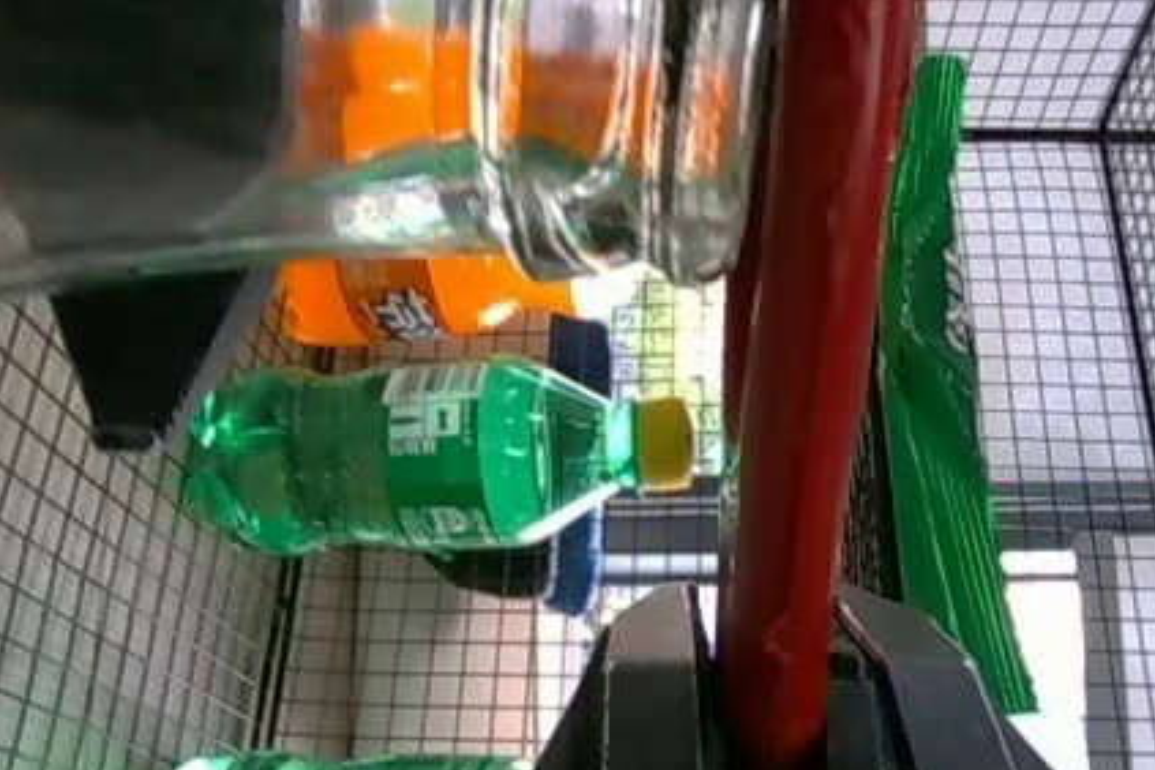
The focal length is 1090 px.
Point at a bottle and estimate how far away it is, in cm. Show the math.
Position in the image: (443, 454)
Edges: (188, 468), (692, 441)
Size in pixels = √((692 − 188)² + (468 − 441)²) = 505 px
Physical size ≈ 14.3 cm
Depth = focal length × physical size / size in pixels = 1090 × 14.3 / 505 = 30.9 cm
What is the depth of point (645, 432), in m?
0.319
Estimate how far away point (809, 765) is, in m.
0.068
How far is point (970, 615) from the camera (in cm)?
19.0
